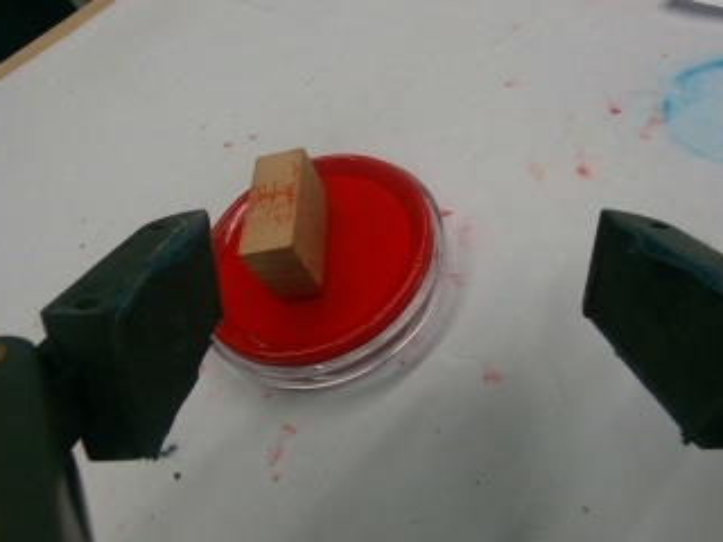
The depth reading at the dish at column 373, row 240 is 14.6 centimetres.
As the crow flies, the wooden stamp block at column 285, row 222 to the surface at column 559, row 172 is 9.1 centimetres.
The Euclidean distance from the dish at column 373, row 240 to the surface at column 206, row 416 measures 7.1 centimetres.
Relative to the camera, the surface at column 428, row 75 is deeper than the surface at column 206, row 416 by 5.9 centimetres.
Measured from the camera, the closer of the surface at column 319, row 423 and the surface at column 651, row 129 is the surface at column 319, row 423.
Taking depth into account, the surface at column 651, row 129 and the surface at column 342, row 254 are 10.8 centimetres apart.
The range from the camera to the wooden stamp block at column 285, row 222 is 12.6 centimetres.
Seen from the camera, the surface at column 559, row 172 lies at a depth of 15.7 centimetres.
